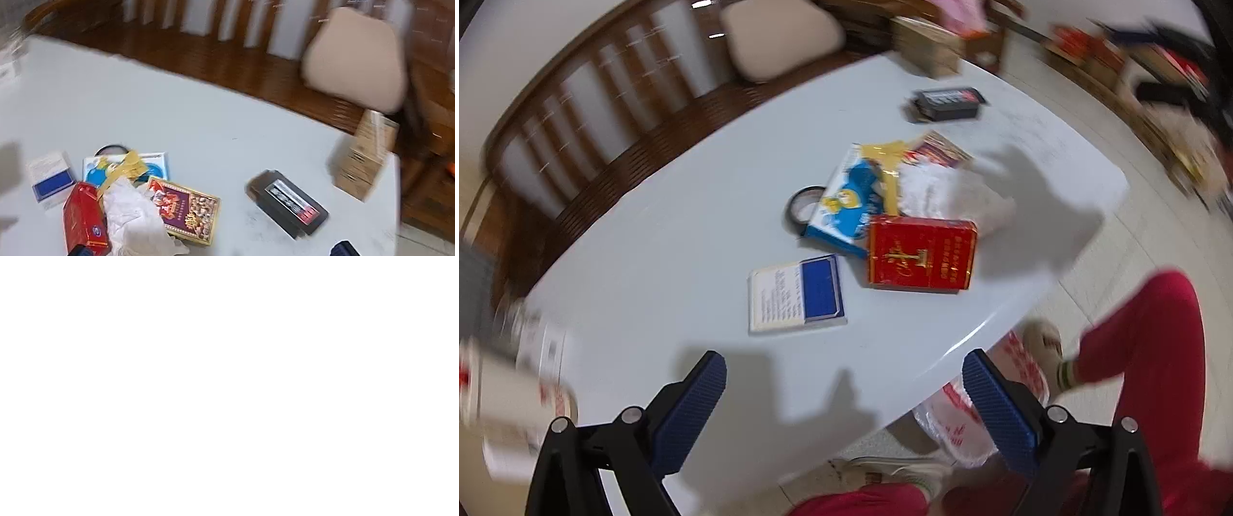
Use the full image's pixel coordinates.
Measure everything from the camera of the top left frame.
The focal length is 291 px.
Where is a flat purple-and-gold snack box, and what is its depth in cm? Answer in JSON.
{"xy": [188, 212], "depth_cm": 32.7}
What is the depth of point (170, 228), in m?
0.310
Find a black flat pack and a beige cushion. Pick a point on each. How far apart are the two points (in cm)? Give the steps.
Black flat pack: at (287, 202), depth ~ 35.8 cm
Beige cushion: at (356, 61), depth ~ 96.6 cm
Offset in the image plane ~ 63.1 cm
Depth offset = 96.6 - 35.8 = 60.8 cm
Total distance = sqrt(offset in the image plane**2 + depth offset**2) = sqrt(63.1**2 + 60.8**2) = 87.6 cm
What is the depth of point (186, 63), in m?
1.173
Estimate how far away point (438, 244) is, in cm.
95.4
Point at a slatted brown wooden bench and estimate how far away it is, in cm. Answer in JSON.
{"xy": [214, 19], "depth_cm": 131.0}
